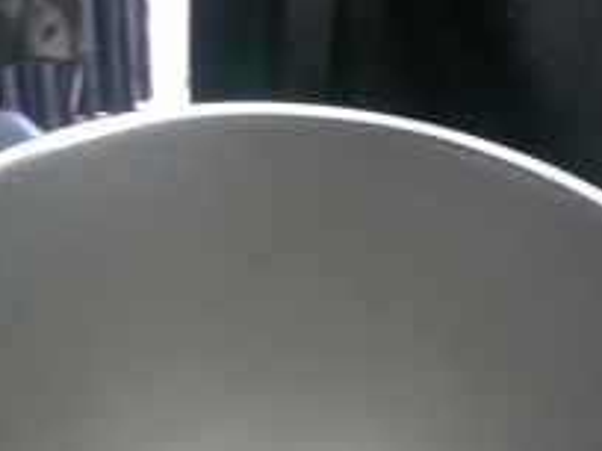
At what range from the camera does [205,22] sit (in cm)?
138.0

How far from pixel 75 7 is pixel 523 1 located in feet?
2.497

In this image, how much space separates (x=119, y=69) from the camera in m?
2.225

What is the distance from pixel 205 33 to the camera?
1.389 meters

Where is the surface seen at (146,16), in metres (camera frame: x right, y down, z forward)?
(-0.541, -0.728, 2.199)

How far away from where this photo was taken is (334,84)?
1531mm

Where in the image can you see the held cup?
(331, 372)

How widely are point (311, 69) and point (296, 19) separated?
12.9cm

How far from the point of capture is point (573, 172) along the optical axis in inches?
47.36

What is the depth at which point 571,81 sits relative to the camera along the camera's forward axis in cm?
117.1

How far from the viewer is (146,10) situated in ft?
7.191

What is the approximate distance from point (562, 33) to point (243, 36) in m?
0.605

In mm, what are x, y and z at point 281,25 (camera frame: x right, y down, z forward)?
(-47, -424, 1388)

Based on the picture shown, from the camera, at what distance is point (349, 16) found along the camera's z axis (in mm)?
1449

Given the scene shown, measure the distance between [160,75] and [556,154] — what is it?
1.539 meters
